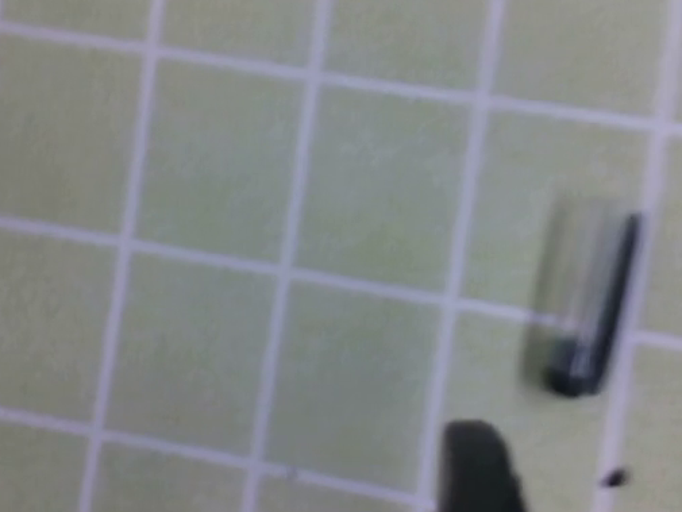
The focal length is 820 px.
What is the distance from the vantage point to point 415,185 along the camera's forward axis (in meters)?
0.182

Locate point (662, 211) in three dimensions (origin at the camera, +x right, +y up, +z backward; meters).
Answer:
(0.067, 0.009, -0.176)

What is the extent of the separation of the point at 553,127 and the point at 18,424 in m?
0.138

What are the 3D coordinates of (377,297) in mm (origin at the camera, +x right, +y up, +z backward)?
(8, -9, -181)

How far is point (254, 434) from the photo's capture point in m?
0.183

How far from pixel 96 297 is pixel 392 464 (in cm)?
7.7

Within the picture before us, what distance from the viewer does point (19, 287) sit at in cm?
18.9

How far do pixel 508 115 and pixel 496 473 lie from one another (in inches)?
4.09

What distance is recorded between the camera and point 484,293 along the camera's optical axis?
0.588 feet

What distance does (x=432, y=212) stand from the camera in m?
0.181

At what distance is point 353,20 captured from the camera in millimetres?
184

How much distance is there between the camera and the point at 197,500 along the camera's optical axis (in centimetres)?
18.3

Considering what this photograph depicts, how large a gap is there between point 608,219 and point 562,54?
0.037m

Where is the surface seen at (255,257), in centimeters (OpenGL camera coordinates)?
(-1.9, 0.0, -18.4)

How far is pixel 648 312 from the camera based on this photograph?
0.576ft

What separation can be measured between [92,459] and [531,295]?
0.346 feet

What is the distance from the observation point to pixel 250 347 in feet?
0.602

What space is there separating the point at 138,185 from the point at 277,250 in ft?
0.117
